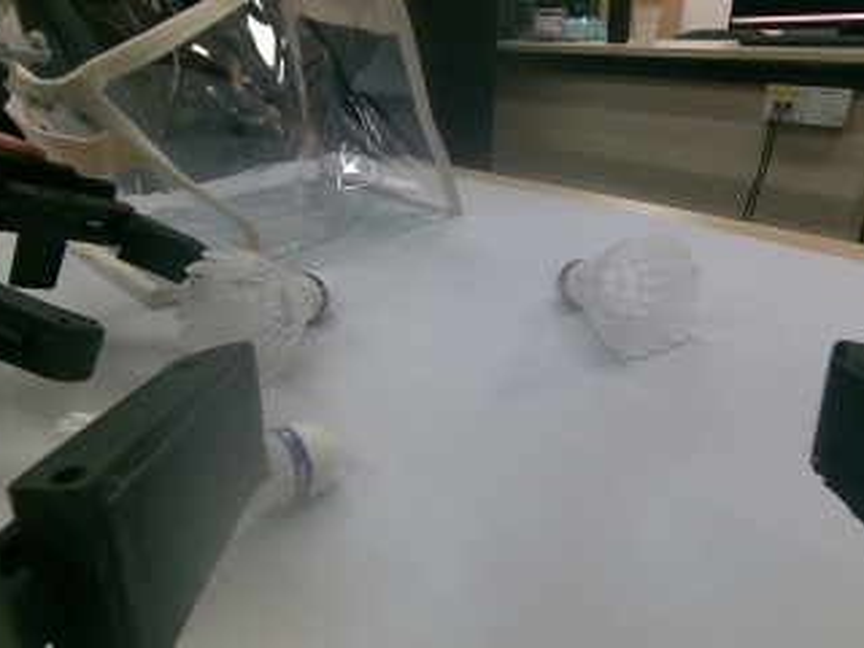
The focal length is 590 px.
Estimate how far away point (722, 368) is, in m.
0.275
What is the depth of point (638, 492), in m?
0.206
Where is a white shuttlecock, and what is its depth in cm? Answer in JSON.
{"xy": [630, 287], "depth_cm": 30.4}
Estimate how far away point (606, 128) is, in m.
1.667
